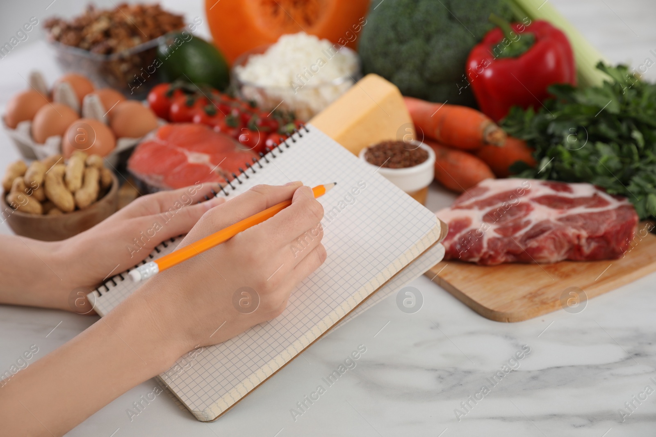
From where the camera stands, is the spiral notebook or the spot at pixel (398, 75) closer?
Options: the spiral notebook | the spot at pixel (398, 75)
the spiral notebook

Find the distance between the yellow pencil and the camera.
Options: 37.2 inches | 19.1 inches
19.1 inches

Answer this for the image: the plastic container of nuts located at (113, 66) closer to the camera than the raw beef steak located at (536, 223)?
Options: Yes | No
No

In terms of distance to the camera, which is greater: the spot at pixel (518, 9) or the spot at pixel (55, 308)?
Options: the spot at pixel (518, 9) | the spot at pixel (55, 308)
the spot at pixel (518, 9)

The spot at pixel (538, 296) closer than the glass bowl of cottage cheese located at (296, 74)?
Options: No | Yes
Yes

